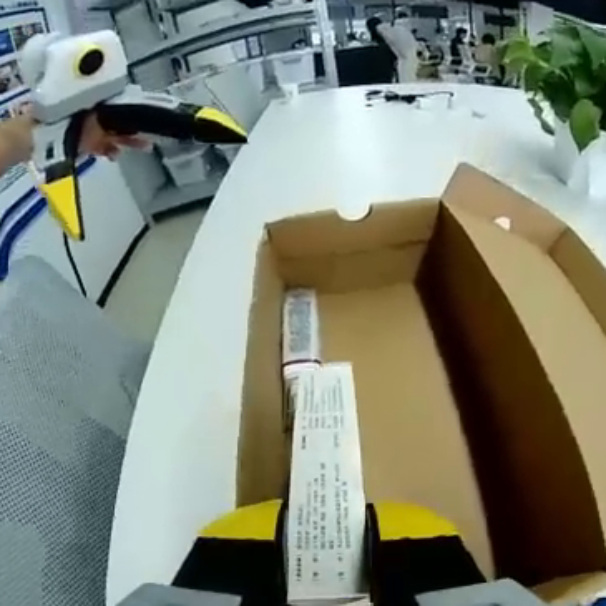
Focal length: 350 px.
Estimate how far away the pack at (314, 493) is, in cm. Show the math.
Physical size ≈ 2.7 cm
Edges: (287, 494), (364, 492)
Size in the image = √((364 − 287)² + (494 − 492)²) = 77 px
Distance from the camera = focal length × physical size / size in the image = 350 × 2.7 / 77 = 12.3 cm
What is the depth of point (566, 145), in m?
0.40
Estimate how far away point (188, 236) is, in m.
2.05
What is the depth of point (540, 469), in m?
0.15
